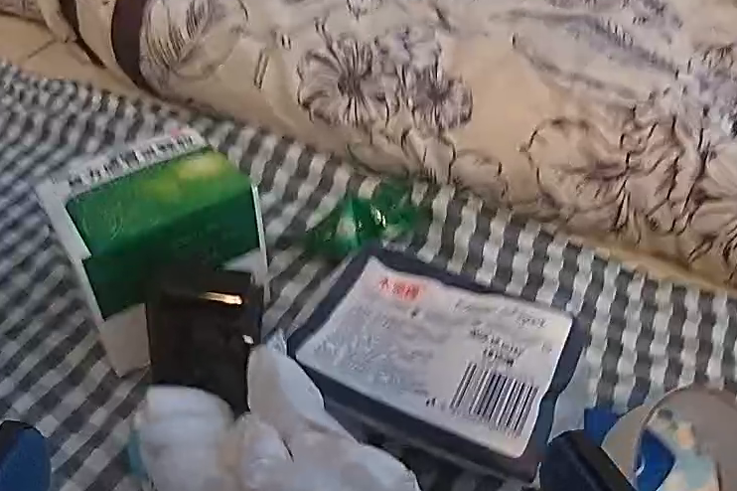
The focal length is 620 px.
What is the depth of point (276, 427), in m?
0.220
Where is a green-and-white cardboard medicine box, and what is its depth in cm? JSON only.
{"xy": [151, 204], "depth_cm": 27.2}
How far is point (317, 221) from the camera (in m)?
0.381
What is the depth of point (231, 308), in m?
0.248
